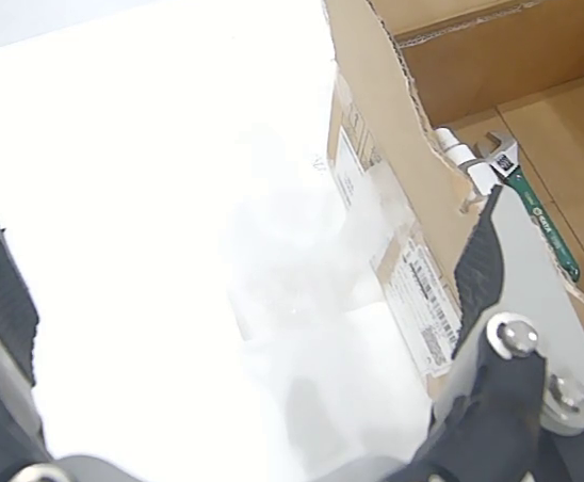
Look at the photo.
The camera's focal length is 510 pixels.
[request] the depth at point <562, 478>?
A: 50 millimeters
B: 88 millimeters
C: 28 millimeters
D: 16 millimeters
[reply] B
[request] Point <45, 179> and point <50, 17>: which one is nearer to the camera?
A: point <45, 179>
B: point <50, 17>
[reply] A
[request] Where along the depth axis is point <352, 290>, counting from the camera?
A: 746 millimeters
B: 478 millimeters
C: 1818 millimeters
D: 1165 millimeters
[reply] B
